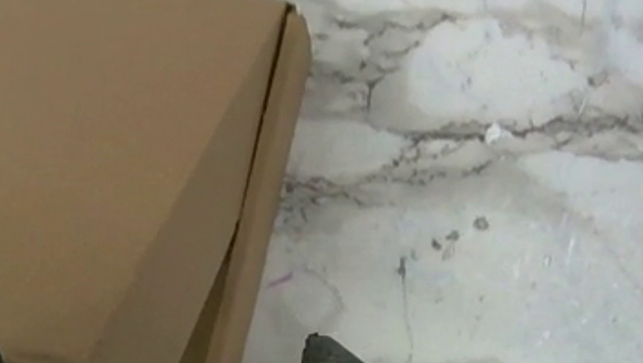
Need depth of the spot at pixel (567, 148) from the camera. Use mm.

337 mm.

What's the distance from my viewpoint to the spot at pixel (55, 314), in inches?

6.2 in.

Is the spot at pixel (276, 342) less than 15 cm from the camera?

No.

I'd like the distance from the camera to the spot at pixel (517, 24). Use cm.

34.5 cm.

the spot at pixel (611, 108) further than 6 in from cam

Yes.

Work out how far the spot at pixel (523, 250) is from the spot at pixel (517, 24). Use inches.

3.6 in.

